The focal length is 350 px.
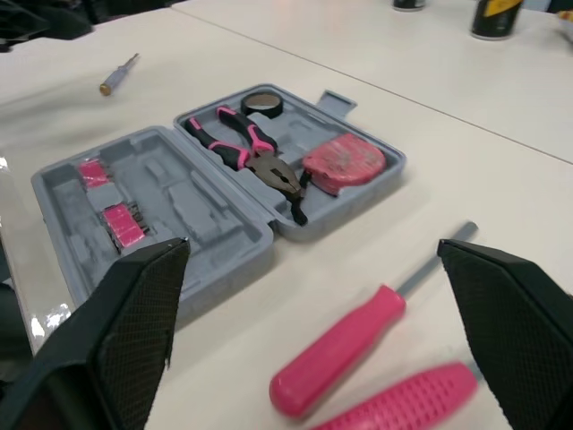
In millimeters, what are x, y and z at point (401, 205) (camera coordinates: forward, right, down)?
(259, 84, -8)

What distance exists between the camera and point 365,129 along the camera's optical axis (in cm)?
34.1

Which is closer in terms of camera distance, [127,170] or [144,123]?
[127,170]

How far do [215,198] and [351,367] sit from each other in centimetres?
15.5

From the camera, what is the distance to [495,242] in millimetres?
228

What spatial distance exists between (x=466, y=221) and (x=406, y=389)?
0.133 metres

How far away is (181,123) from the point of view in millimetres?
349

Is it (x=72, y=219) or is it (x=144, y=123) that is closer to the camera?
(x=72, y=219)

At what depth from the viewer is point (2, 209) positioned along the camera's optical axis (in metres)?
0.293

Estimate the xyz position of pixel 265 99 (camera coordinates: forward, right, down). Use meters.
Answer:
(0.366, -0.024, -0.122)

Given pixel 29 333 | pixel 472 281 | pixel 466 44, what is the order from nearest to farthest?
pixel 472 281
pixel 29 333
pixel 466 44

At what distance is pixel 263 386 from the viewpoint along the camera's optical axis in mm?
175

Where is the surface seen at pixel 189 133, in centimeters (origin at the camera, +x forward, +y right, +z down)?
(32.8, -9.3, -7.8)

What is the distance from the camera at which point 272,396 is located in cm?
16.1

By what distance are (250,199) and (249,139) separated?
75mm

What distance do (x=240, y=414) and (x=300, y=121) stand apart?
265mm

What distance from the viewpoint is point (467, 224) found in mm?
237

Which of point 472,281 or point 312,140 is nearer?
point 472,281

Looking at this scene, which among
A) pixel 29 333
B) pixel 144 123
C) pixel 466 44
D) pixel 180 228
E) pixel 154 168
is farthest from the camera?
pixel 466 44

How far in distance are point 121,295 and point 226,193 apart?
0.668ft

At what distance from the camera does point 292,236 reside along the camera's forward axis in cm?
24.0

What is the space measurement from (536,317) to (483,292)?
0.058 ft

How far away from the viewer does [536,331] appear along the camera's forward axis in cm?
6.3
